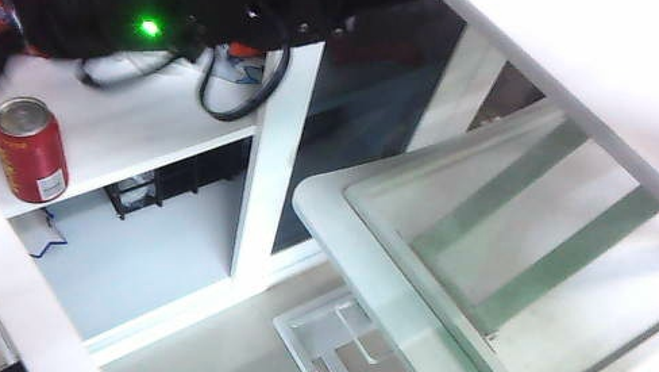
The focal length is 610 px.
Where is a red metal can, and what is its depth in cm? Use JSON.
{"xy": [26, 131], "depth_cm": 62.7}
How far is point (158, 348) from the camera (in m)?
1.163
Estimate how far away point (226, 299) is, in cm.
119.9
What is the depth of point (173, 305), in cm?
111.1
